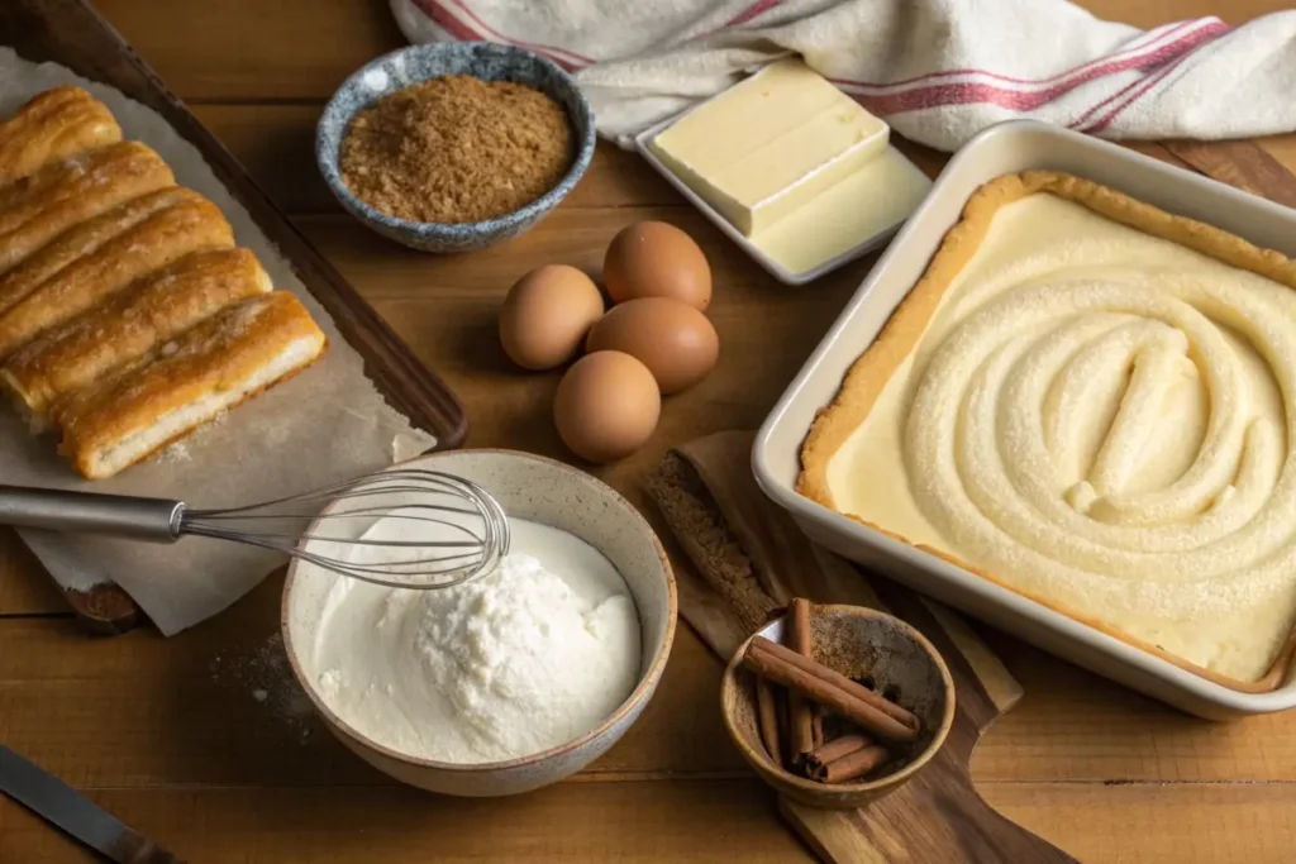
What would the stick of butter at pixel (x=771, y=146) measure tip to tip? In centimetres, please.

10.2

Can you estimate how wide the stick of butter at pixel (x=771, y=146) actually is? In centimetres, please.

6.6

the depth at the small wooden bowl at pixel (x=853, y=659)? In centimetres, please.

77.7

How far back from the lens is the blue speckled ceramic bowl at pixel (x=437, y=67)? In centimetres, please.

97.3

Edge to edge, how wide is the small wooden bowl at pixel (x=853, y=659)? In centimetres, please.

8.6

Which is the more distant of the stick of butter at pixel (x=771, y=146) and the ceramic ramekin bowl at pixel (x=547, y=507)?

stick of butter

